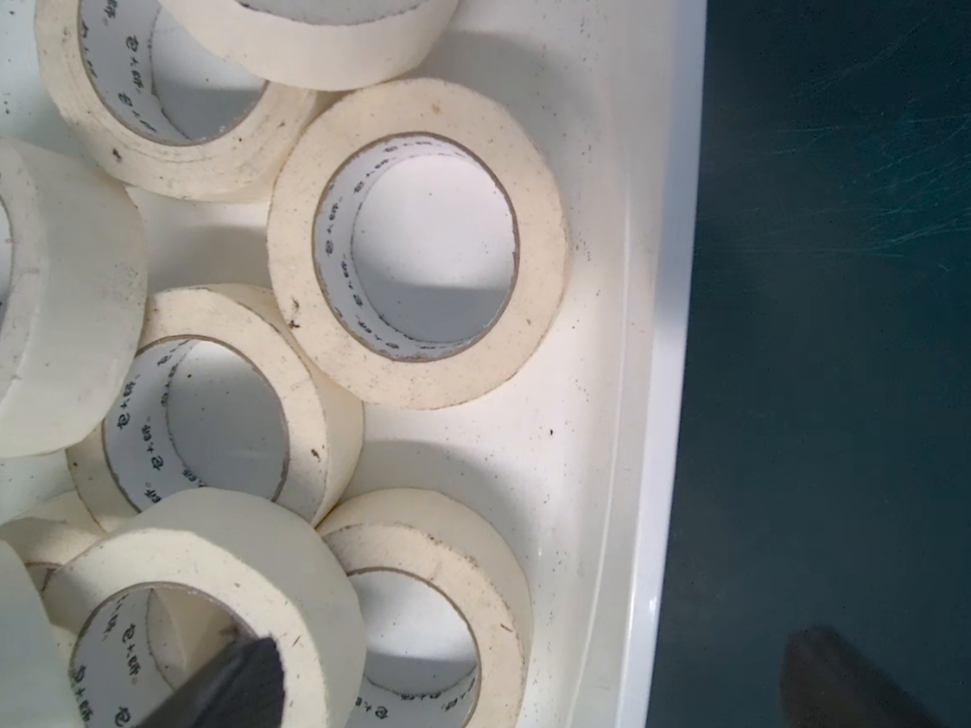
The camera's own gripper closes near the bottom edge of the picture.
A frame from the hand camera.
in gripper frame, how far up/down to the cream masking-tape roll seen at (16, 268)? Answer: Shift 2.3 cm up.
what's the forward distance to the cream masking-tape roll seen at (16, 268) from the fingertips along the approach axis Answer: 13.1 cm along the approach axis.
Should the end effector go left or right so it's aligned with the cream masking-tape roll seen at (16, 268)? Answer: I'd say left.
